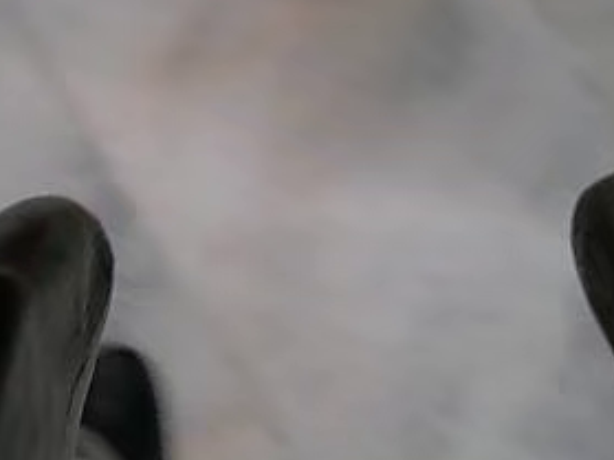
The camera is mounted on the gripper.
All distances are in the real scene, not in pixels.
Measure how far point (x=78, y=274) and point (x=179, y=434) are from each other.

530 millimeters.

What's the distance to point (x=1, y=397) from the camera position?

60 millimeters.

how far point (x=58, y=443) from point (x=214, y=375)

528 millimeters.

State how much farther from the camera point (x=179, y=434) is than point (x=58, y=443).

518 millimeters.

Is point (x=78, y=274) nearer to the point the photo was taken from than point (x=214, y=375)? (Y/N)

Y.

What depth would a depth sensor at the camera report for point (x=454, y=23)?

642 millimeters.

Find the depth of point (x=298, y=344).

600 millimeters.

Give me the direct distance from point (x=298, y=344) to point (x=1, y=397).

543 millimeters.

